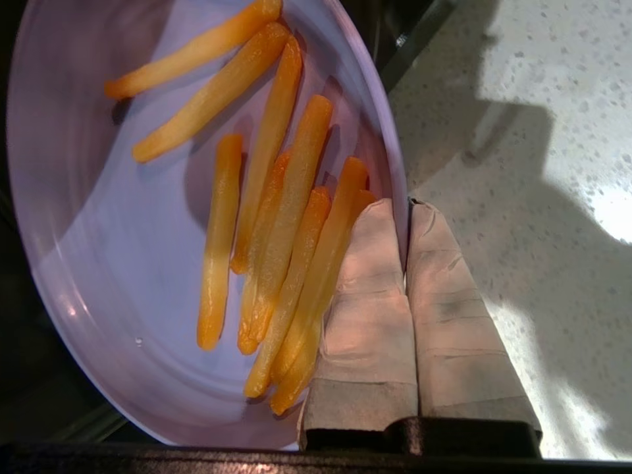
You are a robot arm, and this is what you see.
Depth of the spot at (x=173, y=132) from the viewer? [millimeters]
171 mm

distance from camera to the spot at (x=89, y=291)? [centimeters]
19.4 cm

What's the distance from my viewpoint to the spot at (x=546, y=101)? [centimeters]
17.8 cm

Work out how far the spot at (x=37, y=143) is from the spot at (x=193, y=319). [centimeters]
9.6 cm

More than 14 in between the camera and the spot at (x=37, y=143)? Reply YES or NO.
NO

